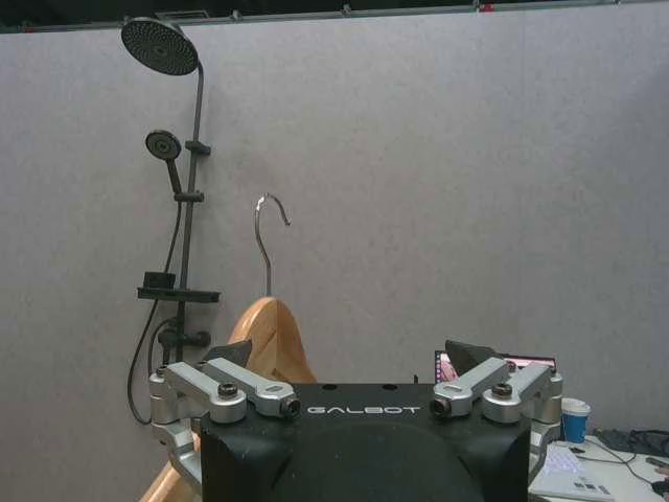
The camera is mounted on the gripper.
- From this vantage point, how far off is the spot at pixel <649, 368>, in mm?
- Close to 1308mm.
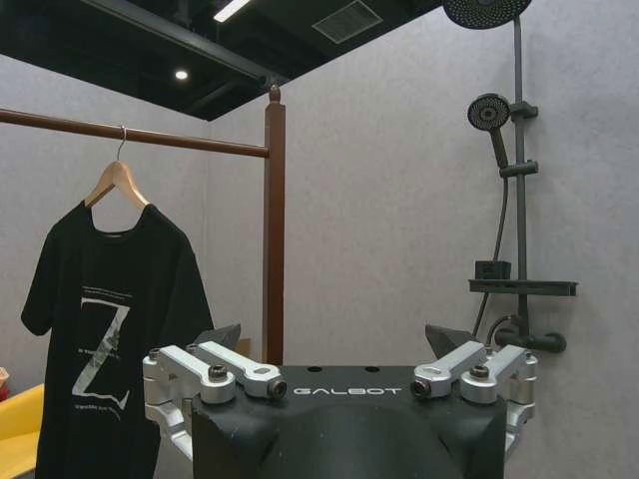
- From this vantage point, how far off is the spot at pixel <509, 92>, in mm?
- Close to 1310mm.
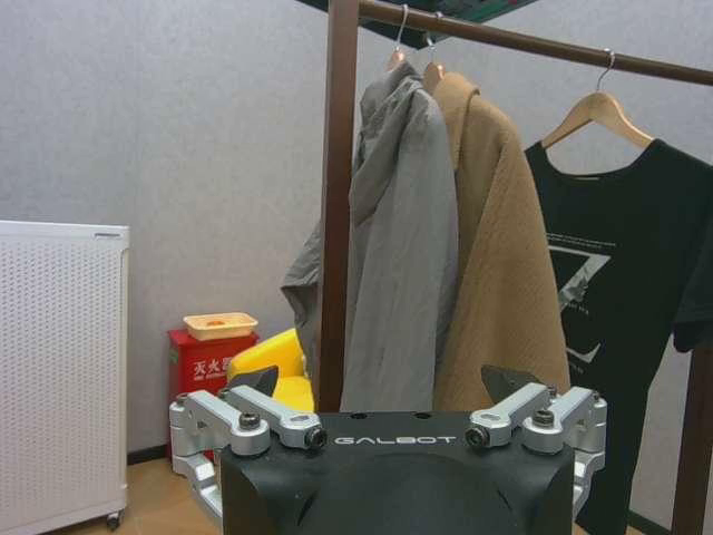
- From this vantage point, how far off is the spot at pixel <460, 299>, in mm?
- Close to 461mm.
